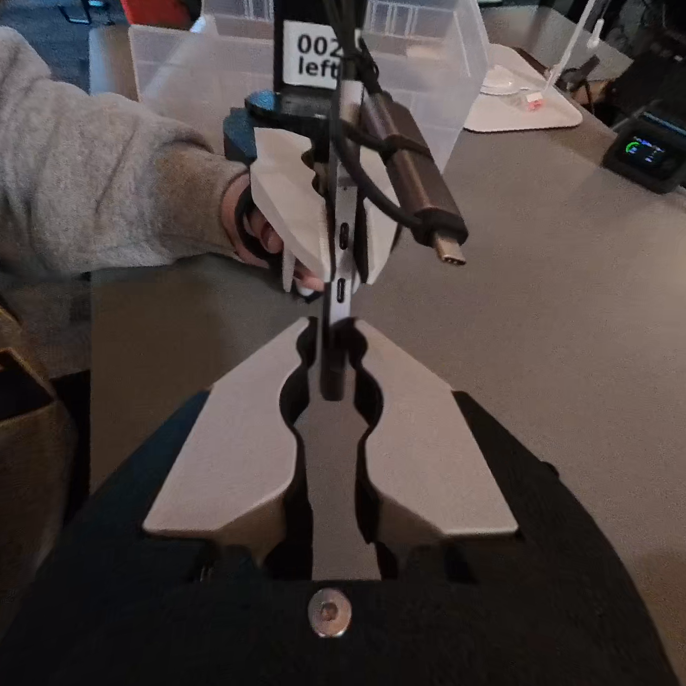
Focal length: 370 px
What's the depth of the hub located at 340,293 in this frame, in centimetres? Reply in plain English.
I'd say 12.7 centimetres.
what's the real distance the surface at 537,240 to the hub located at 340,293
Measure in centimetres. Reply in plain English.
Roughly 28.8 centimetres in a straight line.
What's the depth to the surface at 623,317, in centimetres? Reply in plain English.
Roughly 30.0 centimetres.
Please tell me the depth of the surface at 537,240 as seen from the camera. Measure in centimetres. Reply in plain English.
Depth: 34.3 centimetres.
